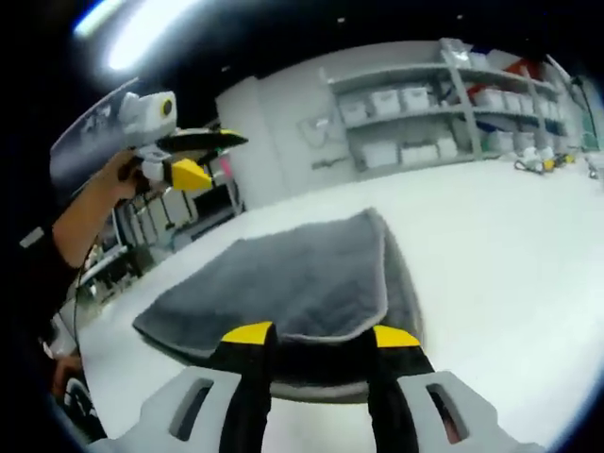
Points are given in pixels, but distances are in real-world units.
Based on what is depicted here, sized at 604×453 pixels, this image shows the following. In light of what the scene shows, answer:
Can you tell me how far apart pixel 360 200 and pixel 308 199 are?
35.4cm

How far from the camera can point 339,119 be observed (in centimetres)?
179.4

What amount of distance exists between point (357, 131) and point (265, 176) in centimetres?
137.6

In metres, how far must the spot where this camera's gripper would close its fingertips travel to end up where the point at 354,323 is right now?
0.02

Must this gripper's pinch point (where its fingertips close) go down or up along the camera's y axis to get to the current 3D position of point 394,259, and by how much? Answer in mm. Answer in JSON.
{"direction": "up", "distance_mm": 31}

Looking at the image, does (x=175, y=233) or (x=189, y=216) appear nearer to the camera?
(x=175, y=233)

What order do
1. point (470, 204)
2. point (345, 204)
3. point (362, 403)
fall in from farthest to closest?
point (345, 204) > point (470, 204) > point (362, 403)

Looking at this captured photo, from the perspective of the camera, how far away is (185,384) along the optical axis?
48mm

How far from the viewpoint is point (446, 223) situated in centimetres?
26.5

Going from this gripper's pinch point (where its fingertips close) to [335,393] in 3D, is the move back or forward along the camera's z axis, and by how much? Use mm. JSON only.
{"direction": "back", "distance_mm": 34}

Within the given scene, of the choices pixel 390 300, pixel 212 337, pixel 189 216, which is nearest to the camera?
pixel 390 300

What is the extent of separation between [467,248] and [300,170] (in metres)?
2.69

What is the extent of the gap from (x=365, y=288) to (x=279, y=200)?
8.742 ft

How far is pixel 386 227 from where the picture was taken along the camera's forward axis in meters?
0.28

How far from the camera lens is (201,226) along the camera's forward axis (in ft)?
7.09

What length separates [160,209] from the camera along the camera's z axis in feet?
13.24

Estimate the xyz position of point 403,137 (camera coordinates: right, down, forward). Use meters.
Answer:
(1.176, -1.308, 2.237)

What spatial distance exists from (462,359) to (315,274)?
0.559ft

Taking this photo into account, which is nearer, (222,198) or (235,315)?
(235,315)

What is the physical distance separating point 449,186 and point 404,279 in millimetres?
460

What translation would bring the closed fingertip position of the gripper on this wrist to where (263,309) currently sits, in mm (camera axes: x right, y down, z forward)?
(-63, 19, 62)

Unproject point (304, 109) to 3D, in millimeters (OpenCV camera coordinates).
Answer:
(-144, -1733, 2359)

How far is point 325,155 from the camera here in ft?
8.39

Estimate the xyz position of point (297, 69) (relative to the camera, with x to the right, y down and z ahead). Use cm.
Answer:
(-24.6, -239.6, 212.8)

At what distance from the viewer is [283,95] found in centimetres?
230.7

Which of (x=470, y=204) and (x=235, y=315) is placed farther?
(x=470, y=204)

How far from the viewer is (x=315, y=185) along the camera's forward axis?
2723 mm
